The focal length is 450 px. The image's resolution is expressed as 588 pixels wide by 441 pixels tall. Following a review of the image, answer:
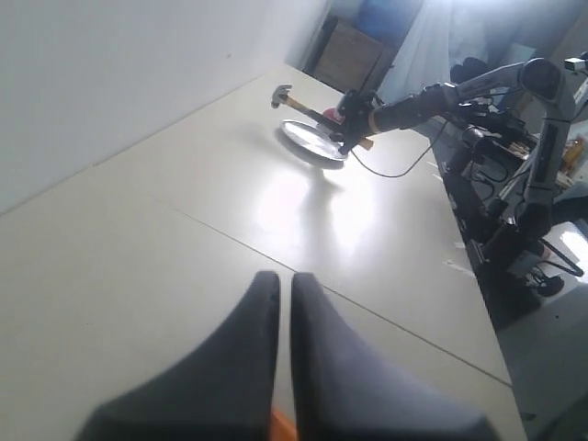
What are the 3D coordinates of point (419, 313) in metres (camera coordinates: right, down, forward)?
(0.203, 0.182, 0.725)

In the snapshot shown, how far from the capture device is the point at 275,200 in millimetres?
828

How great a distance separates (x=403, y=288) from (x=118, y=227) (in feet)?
1.530

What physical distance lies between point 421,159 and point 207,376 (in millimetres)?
1537

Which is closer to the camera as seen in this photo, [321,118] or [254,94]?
[321,118]

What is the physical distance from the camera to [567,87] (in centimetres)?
90.6

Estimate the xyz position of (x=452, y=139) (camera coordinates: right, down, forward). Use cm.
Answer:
(55.9, -21.1, 158.4)

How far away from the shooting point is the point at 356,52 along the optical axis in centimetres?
319.1

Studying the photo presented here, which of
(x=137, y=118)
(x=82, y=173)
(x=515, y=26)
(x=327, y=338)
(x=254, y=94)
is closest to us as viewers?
(x=327, y=338)

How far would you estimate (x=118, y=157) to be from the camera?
0.720 m

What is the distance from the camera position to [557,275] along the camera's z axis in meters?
1.106

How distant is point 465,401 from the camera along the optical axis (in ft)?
1.956

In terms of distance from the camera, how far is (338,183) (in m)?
1.033

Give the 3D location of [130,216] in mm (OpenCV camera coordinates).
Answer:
(-219, 23, 611)

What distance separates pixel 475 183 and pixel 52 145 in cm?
129.1

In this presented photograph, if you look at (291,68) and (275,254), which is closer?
(275,254)

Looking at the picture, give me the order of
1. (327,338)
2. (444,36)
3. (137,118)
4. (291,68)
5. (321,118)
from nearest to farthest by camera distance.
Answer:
(327,338)
(137,118)
(321,118)
(291,68)
(444,36)

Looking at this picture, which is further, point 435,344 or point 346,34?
point 346,34

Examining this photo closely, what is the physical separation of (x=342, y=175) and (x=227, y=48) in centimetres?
39.3

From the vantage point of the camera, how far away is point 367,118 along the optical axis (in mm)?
1051

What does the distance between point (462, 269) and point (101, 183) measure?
0.704 m

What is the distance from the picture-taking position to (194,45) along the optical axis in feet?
2.681

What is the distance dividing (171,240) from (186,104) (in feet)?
1.357
